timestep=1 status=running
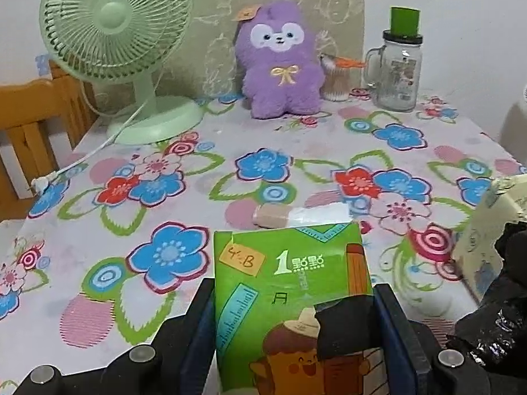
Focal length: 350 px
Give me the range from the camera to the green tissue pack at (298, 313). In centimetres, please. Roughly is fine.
About 10 cm
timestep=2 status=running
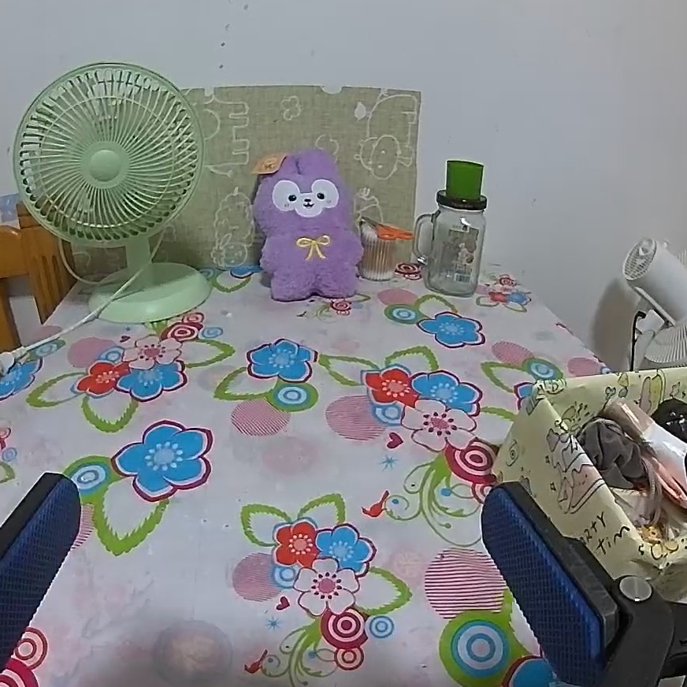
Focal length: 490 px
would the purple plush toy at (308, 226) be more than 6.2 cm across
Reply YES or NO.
YES
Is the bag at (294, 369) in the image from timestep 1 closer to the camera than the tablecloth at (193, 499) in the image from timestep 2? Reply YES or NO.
YES
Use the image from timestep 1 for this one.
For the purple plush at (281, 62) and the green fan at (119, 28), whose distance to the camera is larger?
The purple plush
